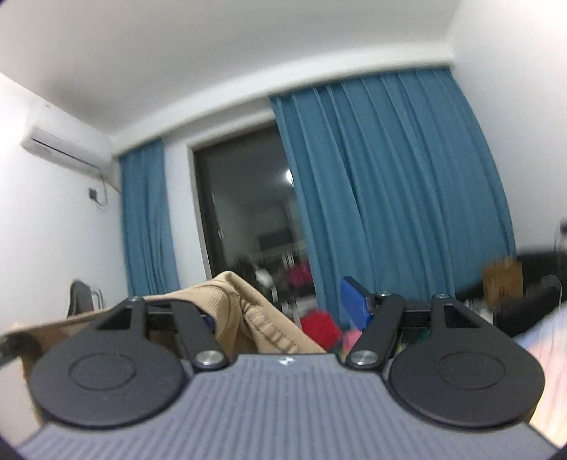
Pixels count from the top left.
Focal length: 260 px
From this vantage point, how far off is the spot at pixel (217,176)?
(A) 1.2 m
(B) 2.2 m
B

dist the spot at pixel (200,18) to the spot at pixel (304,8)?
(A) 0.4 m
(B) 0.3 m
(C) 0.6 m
C

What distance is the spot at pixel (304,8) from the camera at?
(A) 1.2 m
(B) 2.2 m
A

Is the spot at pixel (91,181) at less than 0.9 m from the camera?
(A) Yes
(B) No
B

